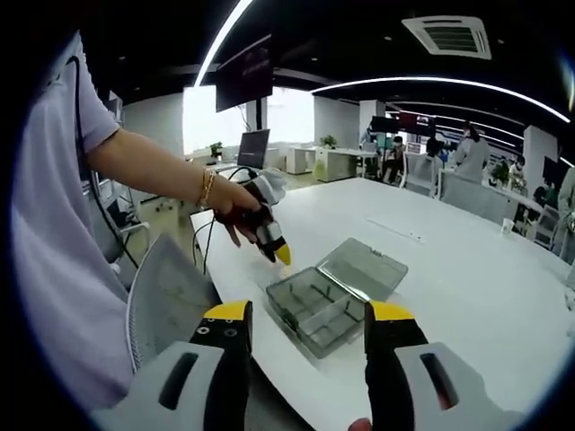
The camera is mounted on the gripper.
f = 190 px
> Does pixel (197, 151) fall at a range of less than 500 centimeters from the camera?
Yes
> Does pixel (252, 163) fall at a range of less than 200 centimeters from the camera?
Yes
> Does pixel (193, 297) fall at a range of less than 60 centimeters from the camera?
Yes
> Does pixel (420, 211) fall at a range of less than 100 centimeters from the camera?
Yes
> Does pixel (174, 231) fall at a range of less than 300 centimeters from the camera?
Yes
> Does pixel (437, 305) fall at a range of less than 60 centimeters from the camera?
Yes
